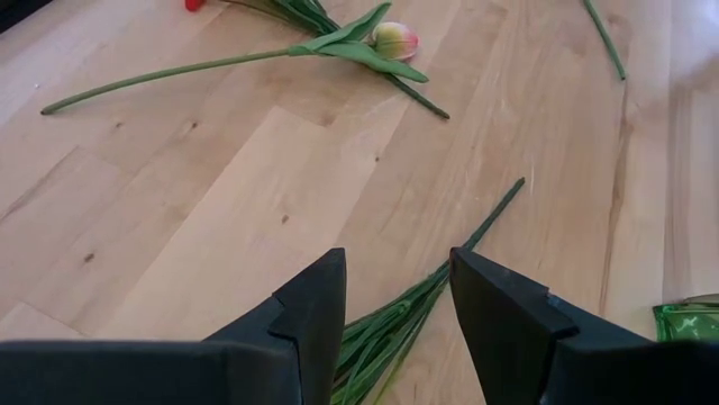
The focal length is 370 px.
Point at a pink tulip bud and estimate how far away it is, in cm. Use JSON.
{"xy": [396, 41], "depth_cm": 30.6}
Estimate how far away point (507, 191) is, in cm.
28.9
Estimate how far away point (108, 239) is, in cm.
22.4
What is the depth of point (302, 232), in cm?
24.7
